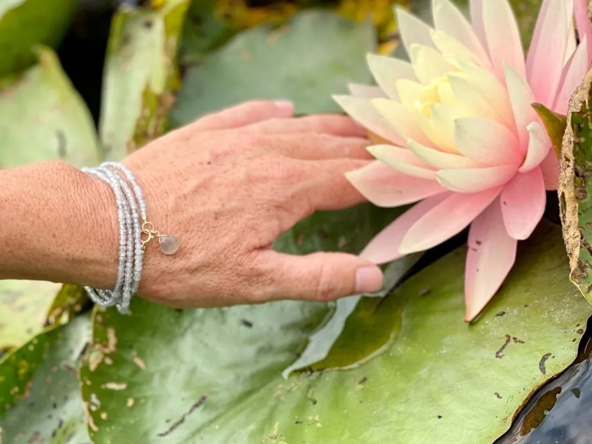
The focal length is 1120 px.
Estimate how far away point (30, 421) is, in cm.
55.3
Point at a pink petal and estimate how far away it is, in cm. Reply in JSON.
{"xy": [545, 12], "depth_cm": 47.2}
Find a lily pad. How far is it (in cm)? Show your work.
Location: (278, 68)
Edge pixels: (178, 94), (374, 39)
Span in pixels = sqrt((374 - 178)**2 + (94 - 39)**2) = 204 px
Actual span ~ 11.7 cm
Distance = focal length * actual span / span in pixels = 1120 * 11.7 / 204 = 64.2 cm
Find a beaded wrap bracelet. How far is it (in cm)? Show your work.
Location: (127, 236)
Edge pixels: (124, 166), (127, 313)
Span in pixels = sqrt((127 - 124)**2 + (313 - 166)**2) = 147 px
Actual span ~ 6.3 cm
Distance = focal length * actual span / span in pixels = 1120 * 6.3 / 147 = 48.0 cm
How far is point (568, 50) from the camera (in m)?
0.45
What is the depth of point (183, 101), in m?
0.64
